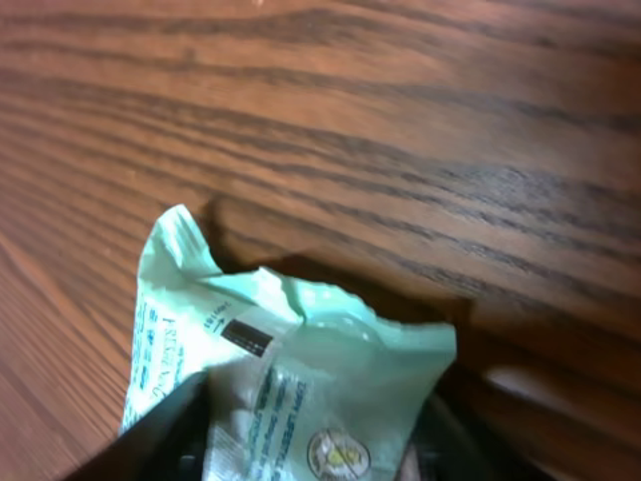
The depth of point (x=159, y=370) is 0.11 meters.
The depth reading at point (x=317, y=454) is 0.08 meters.
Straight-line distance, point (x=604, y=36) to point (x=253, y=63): 0.07 meters.
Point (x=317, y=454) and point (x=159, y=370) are 0.05 meters apart.
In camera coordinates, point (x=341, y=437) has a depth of 0.08 meters.
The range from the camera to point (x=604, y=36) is 0.07 meters.
